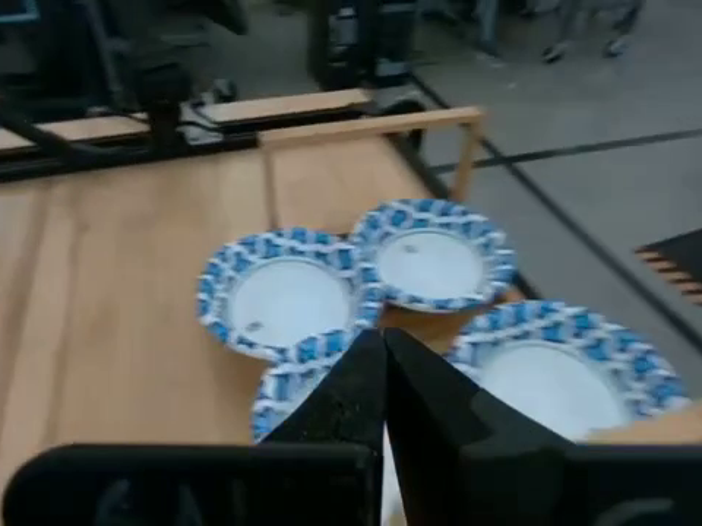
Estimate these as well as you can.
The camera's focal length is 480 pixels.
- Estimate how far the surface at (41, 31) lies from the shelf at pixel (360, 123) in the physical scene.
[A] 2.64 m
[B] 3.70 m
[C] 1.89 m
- A
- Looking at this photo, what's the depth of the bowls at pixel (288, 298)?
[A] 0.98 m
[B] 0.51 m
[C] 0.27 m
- B
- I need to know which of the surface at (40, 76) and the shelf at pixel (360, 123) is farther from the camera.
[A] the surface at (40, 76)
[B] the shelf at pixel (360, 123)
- A
